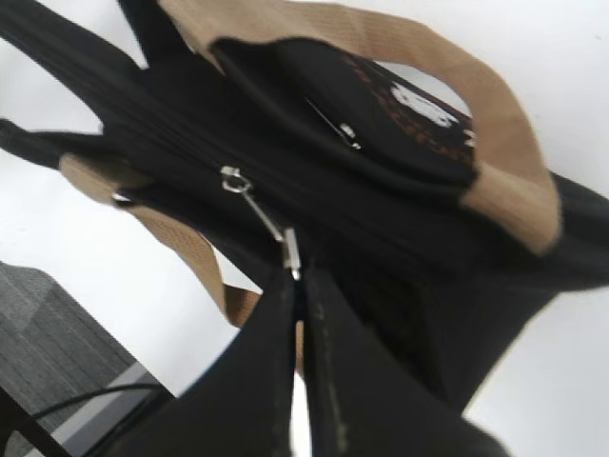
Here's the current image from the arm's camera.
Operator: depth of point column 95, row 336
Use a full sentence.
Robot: The range from the camera to point column 95, row 336 is 59.7 inches.
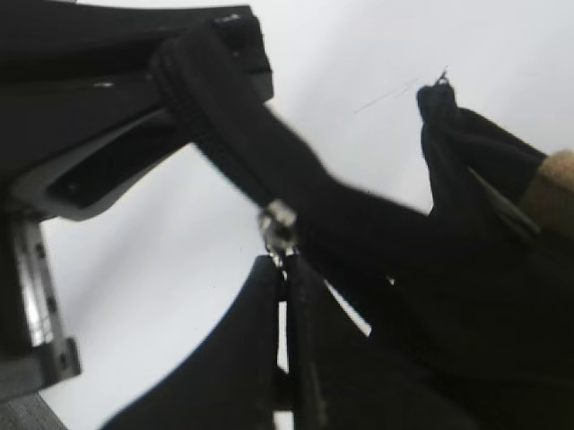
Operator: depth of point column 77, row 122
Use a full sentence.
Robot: The range from the camera to point column 77, row 122 is 4.4 inches.
